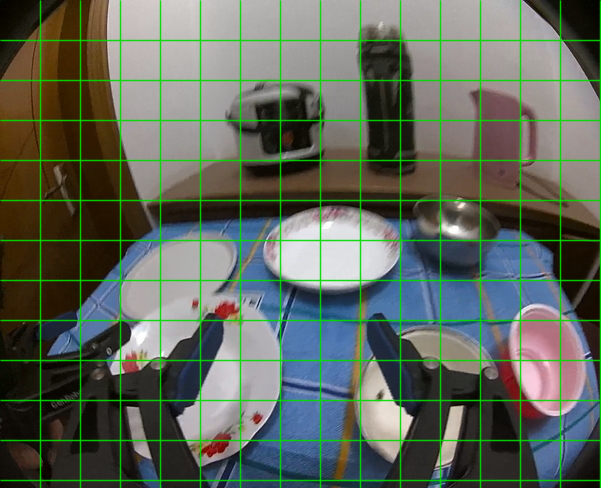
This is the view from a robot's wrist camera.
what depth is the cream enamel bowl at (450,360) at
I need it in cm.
It's about 13.3 cm away.
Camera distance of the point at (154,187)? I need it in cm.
53.3 cm, roughly.
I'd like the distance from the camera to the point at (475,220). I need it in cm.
Somewhere near 25.5 cm.
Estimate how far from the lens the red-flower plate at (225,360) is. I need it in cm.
20.5 cm or so.
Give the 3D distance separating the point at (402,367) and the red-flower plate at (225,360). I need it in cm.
It comes to 18.3 cm.
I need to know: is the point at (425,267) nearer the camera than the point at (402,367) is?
no
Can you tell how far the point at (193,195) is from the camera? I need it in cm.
Somewhere near 48.2 cm.
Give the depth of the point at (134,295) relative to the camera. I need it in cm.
About 29.8 cm from the camera.
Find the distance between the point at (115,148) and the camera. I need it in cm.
Maybe 37.7 cm.
